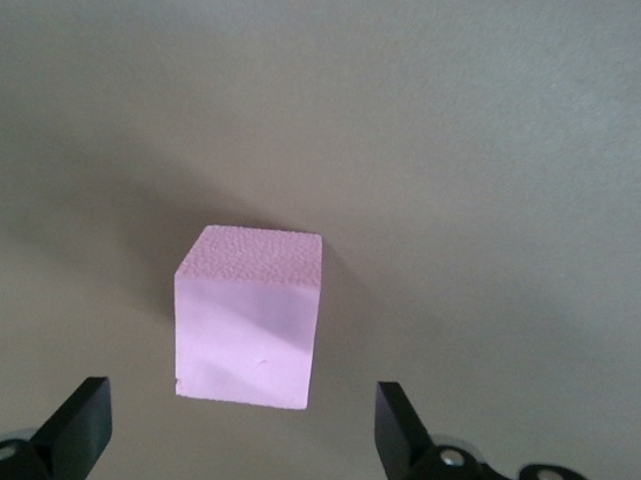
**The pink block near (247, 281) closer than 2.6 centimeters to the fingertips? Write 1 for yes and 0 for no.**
0

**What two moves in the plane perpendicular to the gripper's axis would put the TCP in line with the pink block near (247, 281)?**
right 0.1 centimeters, then up 4.2 centimeters

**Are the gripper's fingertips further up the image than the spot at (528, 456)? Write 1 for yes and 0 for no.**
1

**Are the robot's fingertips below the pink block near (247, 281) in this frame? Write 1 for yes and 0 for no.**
1

